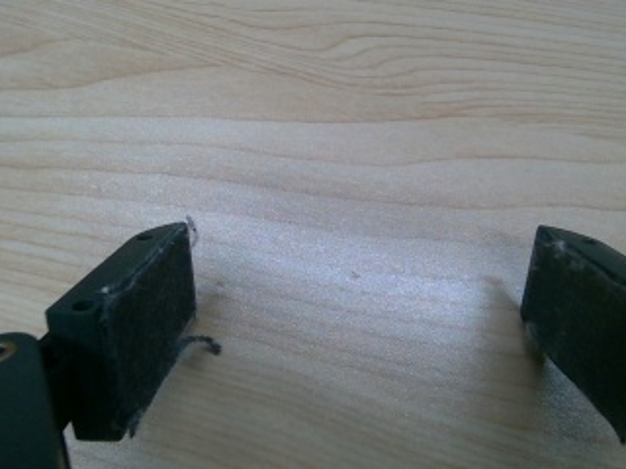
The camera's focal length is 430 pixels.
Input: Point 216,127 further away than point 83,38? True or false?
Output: false
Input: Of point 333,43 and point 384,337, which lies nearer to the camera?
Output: I'd say point 384,337.
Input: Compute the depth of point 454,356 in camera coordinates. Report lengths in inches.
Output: That's 3.7 inches.
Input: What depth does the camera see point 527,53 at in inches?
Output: The camera is 5.4 inches from point 527,53.
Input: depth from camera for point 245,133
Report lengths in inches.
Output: 4.9 inches.
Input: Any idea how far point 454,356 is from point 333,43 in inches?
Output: Looks like 4.2 inches.
